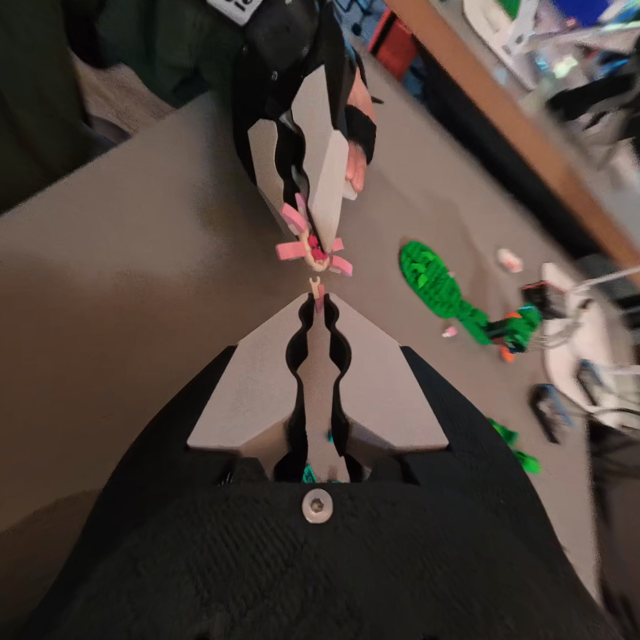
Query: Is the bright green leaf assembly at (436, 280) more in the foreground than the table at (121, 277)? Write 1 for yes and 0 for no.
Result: 0
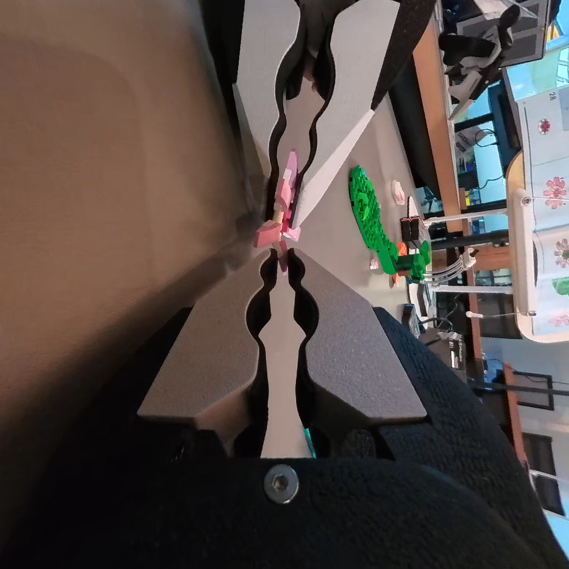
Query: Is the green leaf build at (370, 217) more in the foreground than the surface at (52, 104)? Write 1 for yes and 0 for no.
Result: 0
